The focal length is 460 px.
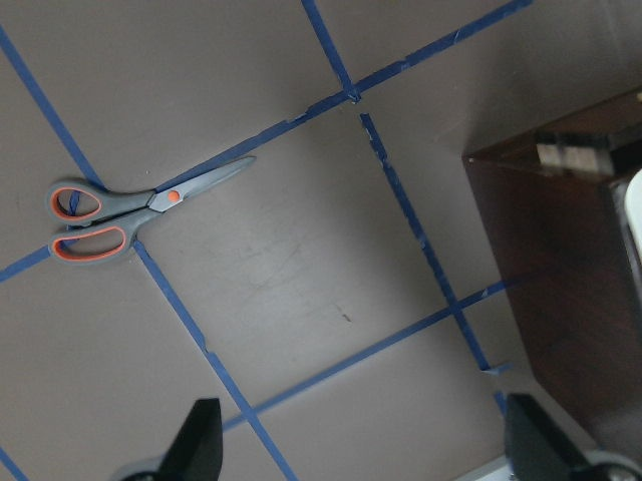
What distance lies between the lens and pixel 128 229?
1.268 feet

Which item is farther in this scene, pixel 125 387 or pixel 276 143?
pixel 125 387

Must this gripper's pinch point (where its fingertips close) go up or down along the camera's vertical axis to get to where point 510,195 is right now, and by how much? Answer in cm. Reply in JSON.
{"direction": "up", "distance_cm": 9.1}

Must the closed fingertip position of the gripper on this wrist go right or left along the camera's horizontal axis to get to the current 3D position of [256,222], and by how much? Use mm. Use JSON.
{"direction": "left", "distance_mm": 71}

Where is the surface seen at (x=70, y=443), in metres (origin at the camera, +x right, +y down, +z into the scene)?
(-0.235, 0.188, 0.426)

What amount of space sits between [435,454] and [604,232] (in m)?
0.305

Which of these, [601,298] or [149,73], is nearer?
[601,298]

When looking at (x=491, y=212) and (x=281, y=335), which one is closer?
(x=491, y=212)

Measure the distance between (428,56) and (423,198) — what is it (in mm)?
117

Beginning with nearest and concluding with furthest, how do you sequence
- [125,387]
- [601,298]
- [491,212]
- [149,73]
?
[601,298], [149,73], [491,212], [125,387]

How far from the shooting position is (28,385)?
40.9 centimetres

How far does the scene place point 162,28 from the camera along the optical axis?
0.355 m

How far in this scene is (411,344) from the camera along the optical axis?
0.435m

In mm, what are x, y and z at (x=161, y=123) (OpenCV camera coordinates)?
(-131, -93, 371)

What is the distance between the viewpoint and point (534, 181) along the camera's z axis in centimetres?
30.4

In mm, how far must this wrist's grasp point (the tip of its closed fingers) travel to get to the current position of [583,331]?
233

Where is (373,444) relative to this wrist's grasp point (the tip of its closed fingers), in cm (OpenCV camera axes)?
(3.6, 14.3, 29.5)

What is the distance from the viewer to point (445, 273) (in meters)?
0.422

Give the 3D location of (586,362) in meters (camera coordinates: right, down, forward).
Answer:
(0.190, 0.089, 0.337)

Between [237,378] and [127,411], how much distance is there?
104 millimetres

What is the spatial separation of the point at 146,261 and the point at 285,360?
0.496 ft

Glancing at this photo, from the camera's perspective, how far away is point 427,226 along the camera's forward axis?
411mm

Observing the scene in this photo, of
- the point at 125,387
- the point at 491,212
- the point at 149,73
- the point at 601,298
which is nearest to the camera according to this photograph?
the point at 601,298

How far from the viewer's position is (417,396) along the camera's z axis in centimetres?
44.8

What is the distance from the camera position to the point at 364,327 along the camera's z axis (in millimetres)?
427

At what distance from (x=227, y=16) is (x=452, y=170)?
0.222 m

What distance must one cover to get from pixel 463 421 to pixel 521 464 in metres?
0.355
